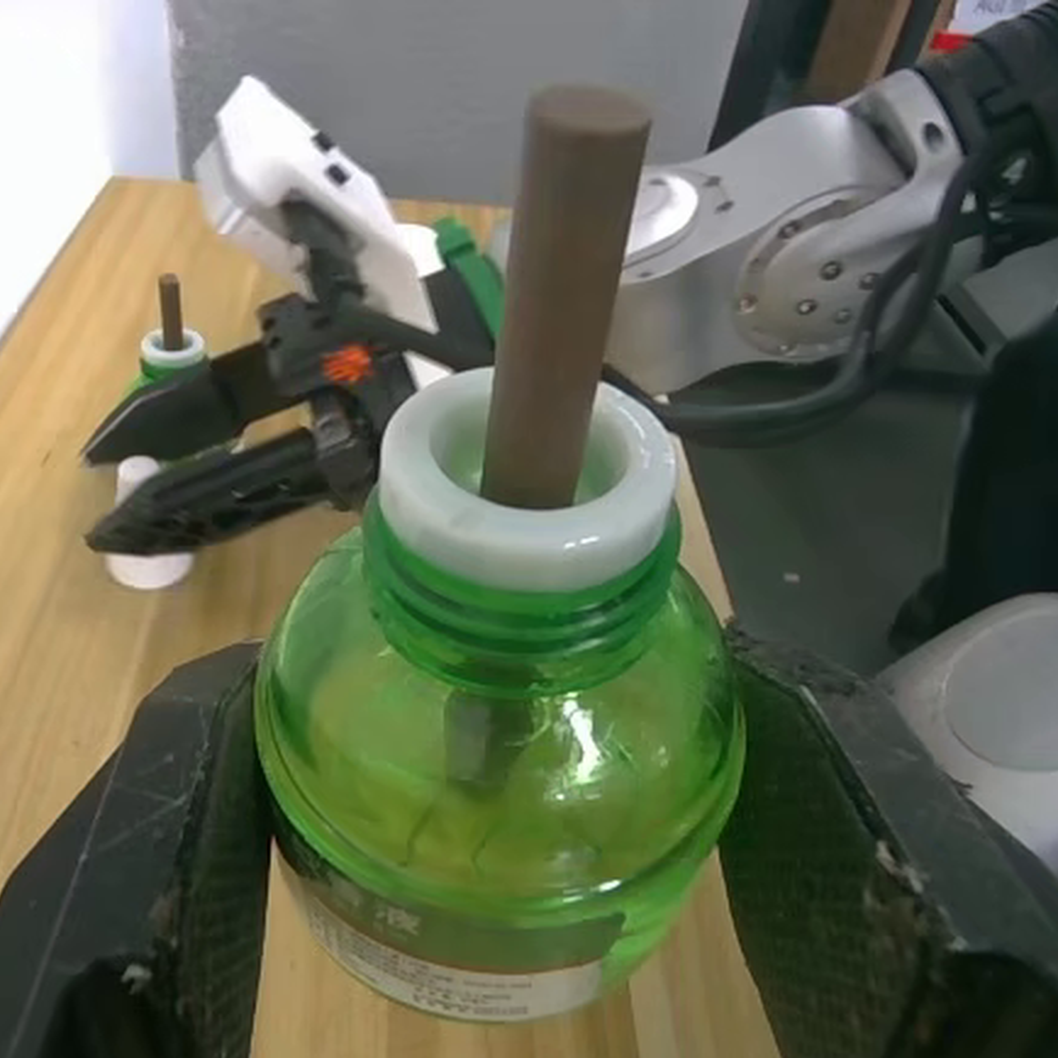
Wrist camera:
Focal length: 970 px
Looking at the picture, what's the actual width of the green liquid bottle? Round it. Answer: about 4 centimetres
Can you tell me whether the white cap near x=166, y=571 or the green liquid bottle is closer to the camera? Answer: the green liquid bottle
